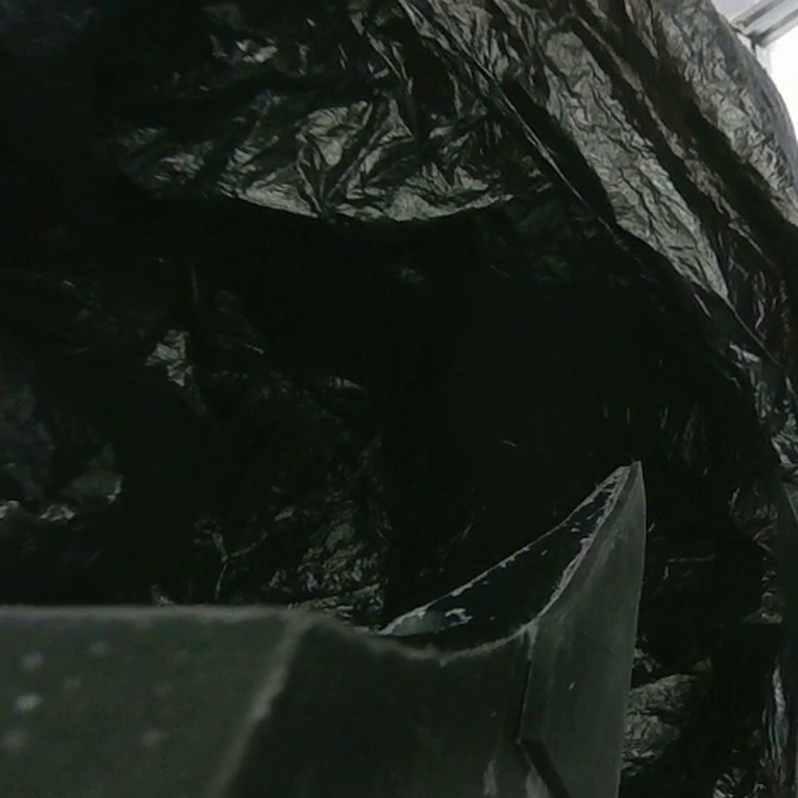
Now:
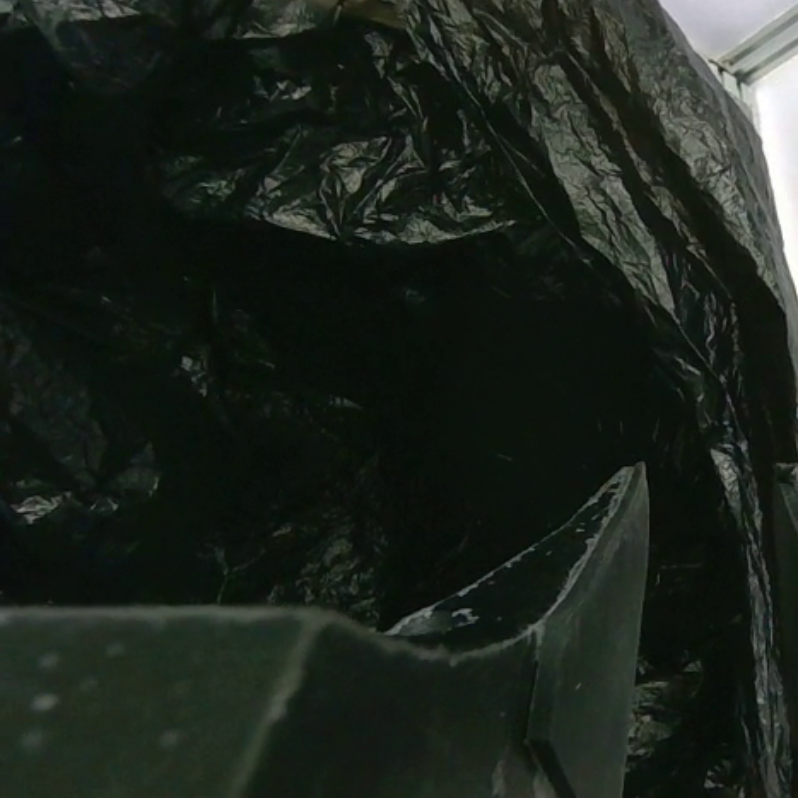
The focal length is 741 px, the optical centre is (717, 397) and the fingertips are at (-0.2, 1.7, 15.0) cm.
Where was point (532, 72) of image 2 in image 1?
[543, 42]
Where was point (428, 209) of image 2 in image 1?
[416, 182]
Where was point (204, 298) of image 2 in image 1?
[182, 279]
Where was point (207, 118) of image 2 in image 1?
[164, 85]
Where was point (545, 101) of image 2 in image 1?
[562, 74]
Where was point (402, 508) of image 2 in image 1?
[405, 490]
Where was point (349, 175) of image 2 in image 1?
[328, 145]
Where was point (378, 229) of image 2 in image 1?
[363, 205]
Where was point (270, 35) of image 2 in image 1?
out of view
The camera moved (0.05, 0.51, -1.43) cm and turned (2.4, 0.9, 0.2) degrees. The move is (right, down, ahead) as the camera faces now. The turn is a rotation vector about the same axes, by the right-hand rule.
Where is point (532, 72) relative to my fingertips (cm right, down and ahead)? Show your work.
Match in image 1: (543, 42)
Lens distortion: small
Without the rotation = (543, 42) rotated by (-2.4, -0.9, -0.2) degrees = (533, 79)
Shift in y = 79 - 72 = 7 px, too small to triangulate
Estimated depth ≈ 15.0 cm
Right of the camera = (x - centre x) × depth / focal length = (532 - 717) × 15.0 / 741 = -3.7 cm
Down from the camera = (y - centre y) × depth / focal length = (72 - 397) × 15.0 / 741 = -6.6 cm
Offset = (right, down, depth) - fingertips = (-3.7, -6.6, 15.0) - (-0.2, 1.7, 15.0) = (-3.5, -8.3, 0.0) cm
If I closed now, would that point be between the fingertips? no
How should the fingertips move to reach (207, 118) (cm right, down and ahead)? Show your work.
Match in image 1: (164, 85)
Lens distortion: small
Without the rotation = (164, 85) rotated by (-2.4, -0.9, -0.2) degrees = (154, 119)
Shift in x = 154 - 207 = -53 px
Pixels from centre = 154 - 717 = -563 px
Depth = (focal length × move right - pixels from centre × move ahead) / shift = (741 × 0.05 - (-563) × (-1.43)) / (-53) = (37.05 - 805.09) / (-53) = -768.04 / (-53) = 14.5 cm
Right of the camera = (x - centre x) × depth / focal length = (207 - 717) × 14.5 / 741 = -10.0 cm
Down from the camera = (y - centre y) × depth / focal length = (118 - 397) × 14.5 / 741 = -5.5 cm
Offset = (right, down, depth) - fingertips = (-10.0, -5.5, 14.5) - (-0.2, 1.7, 15.0) = (-9.8, -7.2, -0.5) cm
If I closed now, would that point be between the fingertips? no
